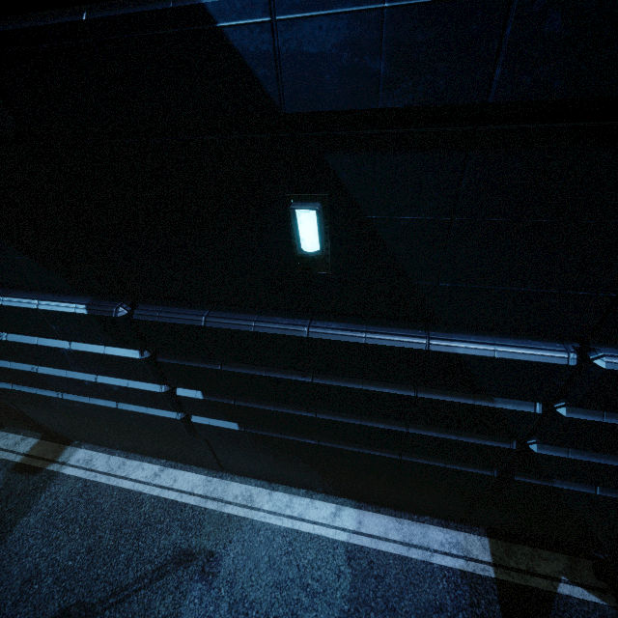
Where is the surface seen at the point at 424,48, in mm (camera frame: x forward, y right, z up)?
(2066, 772, 1740)

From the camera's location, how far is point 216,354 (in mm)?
4746

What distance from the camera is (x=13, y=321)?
5422mm

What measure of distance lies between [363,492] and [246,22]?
836 centimetres

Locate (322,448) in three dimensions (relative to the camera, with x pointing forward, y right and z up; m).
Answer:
(5.91, 0.25, -2.67)

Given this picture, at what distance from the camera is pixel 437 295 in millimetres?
3488

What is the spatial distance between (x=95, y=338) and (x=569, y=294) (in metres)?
6.61

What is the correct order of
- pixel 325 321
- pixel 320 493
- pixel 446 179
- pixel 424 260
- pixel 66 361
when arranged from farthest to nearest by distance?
pixel 320 493 → pixel 66 361 → pixel 325 321 → pixel 424 260 → pixel 446 179

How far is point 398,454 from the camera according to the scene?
553 centimetres

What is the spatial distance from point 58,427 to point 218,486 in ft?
16.9

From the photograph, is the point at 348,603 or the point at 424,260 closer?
the point at 424,260

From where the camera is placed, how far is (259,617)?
6.25 meters

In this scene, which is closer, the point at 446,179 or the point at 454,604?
the point at 446,179

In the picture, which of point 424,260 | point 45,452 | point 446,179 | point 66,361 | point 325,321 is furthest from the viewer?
point 45,452

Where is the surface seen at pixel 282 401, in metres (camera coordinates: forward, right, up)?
(5.17, -0.44, -1.54)

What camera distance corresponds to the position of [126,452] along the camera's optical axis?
9164 millimetres

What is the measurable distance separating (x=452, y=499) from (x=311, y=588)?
352cm

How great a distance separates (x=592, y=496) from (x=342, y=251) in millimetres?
5766

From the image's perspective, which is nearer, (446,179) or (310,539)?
(446,179)

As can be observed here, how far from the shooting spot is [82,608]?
257 inches

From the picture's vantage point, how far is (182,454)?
8.26 m

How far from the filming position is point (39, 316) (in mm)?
5145

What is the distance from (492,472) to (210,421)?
524 centimetres
